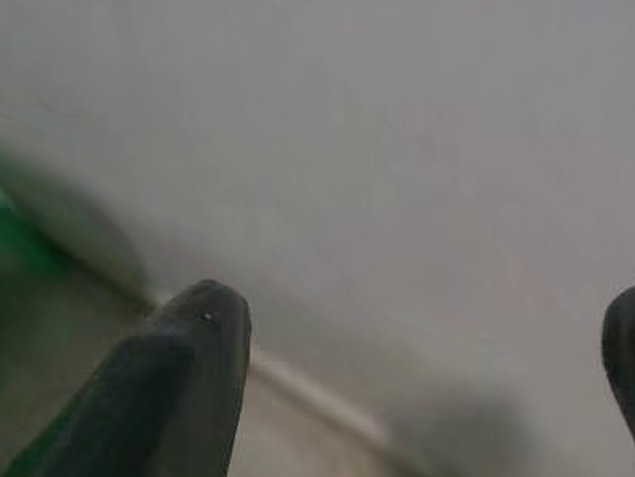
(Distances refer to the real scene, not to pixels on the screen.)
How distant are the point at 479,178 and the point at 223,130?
16.9cm

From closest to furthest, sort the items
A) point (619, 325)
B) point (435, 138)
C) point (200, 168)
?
point (619, 325) → point (435, 138) → point (200, 168)

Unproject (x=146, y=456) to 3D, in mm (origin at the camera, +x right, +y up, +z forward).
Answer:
(-16, -21, 62)

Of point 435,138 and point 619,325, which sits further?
point 435,138

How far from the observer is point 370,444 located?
0.776 metres

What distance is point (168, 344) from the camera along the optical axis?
0.075m

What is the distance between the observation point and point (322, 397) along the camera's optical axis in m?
0.800

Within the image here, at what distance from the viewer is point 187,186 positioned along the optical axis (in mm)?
491

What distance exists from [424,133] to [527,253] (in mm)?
70

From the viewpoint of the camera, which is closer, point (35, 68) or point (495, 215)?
point (495, 215)

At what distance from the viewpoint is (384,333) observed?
471mm

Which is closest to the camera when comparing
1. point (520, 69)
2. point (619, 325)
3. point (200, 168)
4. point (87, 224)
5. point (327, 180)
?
point (619, 325)

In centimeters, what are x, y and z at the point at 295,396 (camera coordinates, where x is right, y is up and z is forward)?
(-2.9, -20.4, 83.8)

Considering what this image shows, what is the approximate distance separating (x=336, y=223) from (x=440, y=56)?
16.7 cm

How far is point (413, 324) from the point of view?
0.419 meters

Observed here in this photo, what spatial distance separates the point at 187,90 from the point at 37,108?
27.5cm

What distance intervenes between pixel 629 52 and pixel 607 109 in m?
0.022

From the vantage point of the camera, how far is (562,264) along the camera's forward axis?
26.3 centimetres

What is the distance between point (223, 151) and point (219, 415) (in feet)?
1.061

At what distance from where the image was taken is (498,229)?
0.273m

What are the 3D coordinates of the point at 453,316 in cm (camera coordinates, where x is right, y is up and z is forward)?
(7.8, -4.5, 36.8)

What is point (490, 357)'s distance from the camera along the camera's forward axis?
0.381 m

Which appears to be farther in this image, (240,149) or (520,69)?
(240,149)
